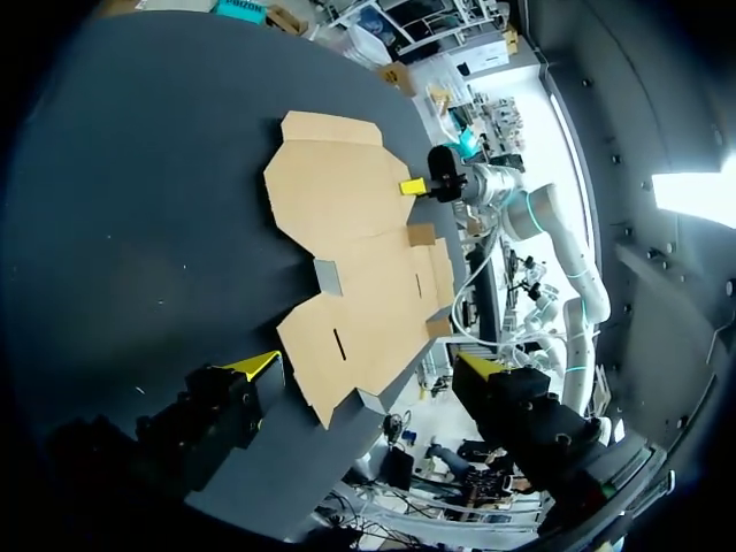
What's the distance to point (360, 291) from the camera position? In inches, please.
Approx. 12.0 inches
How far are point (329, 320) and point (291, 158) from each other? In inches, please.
Approx. 7.3 inches
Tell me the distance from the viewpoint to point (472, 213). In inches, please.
Approx. 49.3 inches
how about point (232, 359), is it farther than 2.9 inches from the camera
Yes
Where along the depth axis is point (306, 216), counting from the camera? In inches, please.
Approx. 9.9 inches
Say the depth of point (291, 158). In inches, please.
Approx. 9.5 inches
